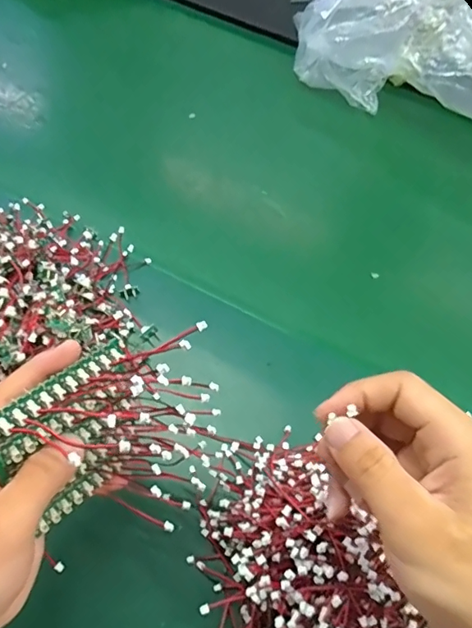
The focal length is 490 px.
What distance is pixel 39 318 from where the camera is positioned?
349 millimetres

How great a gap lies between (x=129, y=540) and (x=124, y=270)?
21.5cm

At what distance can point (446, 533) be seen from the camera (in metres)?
0.186

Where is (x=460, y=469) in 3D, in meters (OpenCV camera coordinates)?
(0.092, 0.064, 0.199)

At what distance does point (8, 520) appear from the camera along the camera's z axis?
0.214 m

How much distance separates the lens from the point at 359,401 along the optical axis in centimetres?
22.7

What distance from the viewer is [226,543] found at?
12.41 inches

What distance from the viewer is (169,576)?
0.308 metres

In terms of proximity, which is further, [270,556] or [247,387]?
[247,387]

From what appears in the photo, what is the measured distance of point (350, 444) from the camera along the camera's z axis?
0.217m

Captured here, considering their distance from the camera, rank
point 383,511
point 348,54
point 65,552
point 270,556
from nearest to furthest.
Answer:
point 383,511
point 270,556
point 65,552
point 348,54

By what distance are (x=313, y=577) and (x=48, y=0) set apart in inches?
30.19

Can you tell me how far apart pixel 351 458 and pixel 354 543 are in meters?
0.090

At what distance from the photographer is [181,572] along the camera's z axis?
0.309m

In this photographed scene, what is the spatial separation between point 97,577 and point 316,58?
563mm

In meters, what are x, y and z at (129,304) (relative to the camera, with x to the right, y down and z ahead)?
(-0.089, -0.008, 0.412)

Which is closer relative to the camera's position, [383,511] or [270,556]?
[383,511]

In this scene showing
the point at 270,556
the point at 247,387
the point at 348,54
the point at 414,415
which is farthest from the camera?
the point at 348,54

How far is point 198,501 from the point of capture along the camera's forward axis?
0.330m

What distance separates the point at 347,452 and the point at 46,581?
21.6 cm

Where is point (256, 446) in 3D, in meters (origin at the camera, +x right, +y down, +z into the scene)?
(0.015, 0.096, 0.353)

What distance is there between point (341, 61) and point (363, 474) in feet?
1.701

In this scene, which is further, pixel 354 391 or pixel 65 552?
pixel 65 552
